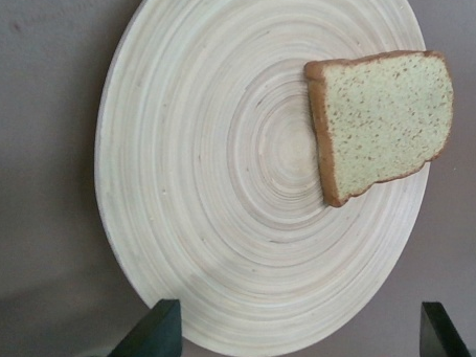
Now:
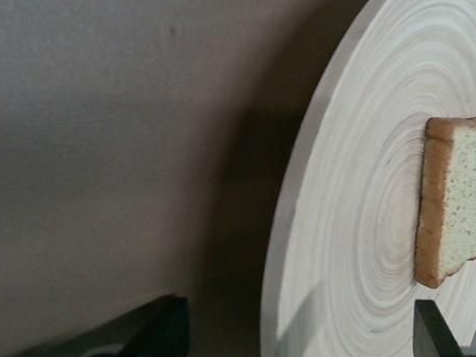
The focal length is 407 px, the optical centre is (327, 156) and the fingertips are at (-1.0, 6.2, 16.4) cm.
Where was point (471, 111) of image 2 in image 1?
[364, 51]
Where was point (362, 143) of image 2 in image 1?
[211, 89]
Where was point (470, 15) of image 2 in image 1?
out of view
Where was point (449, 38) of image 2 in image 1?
out of view
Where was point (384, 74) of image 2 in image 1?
[216, 33]
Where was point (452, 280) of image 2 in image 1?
[366, 201]
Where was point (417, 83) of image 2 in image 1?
[276, 34]
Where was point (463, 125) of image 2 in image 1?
[335, 64]
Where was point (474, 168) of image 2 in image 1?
[360, 100]
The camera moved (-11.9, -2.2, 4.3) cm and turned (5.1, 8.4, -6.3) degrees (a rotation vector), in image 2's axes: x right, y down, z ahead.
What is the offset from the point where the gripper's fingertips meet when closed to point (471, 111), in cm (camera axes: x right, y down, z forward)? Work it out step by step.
In image 1: (364, 51)
Lens distortion: small
Corrected for the turn = (364, 51) rotated by (-5.1, -8.4, 6.3) degrees = (313, 91)
Disparity in x = 313 - 471 = -158 px
Pixels from centre = 313 - 327 = -14 px
Depth = (focal length * move right - pixels from centre * move ahead) / disparity = (407 * (-11.9) - (-14) * 4.3) / (-158) = (-4843.3 - (-60.2)) / (-158) = -4783.1 / (-158) = 30.3 cm
Right of the camera = (x - centre x) * depth / focal length = (471 - 327) * 30.3 / 407 = 10.7 cm
Down from the camera = (y - centre y) * depth / focal length = (111 - 156) * 30.3 / 407 = -3.4 cm
From the fingertips = (right, down, depth) - fingertips = (10.7, -3.4, 30.3) - (-1.0, 6.2, 16.4) = (11.7, -9.6, 13.9) cm
Between the fingers? no
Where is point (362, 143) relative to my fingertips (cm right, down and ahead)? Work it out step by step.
In image 1: (211, 89)
Lens distortion: small
Corrected for the turn = (211, 89) rotated by (-5.1, -8.4, 6.3) degrees = (152, 107)
Disparity in x = 152 - 362 = -210 px
Pixels from centre = 152 - 327 = -175 px
Depth = (focal length * move right - pixels from centre * move ahead) / disparity = (407 * (-11.9) - (-175) * 4.3) / (-210) = (-4843.3 - (-752.5)) / (-210) = -4090.8 / (-210) = 19.5 cm
Right of the camera = (x - centre x) * depth / focal length = (362 - 327) * 19.5 / 407 = 1.7 cm
Down from the camera = (y - centre y) * depth / focal length = (143 - 156) * 19.5 / 407 = -0.6 cm
From the fingertips = (right, down, depth) - fingertips = (1.7, -0.6, 19.5) - (-1.0, 6.2, 16.4) = (2.7, -6.8, 3.1) cm
Between the fingers? no
